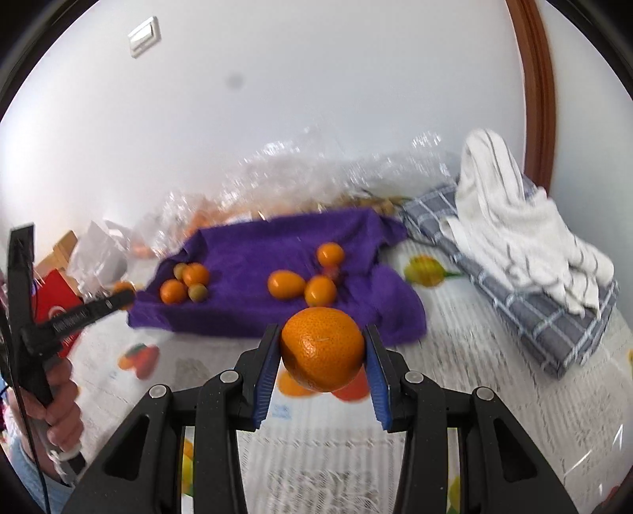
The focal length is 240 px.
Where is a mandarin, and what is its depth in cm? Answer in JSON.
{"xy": [323, 349], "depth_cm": 9.7}
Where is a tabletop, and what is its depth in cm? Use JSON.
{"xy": [467, 356], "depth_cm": 17.7}
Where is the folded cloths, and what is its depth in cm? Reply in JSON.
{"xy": [526, 245], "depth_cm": 18.3}
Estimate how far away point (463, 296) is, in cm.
23.2
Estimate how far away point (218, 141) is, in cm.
41.9
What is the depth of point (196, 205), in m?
0.444
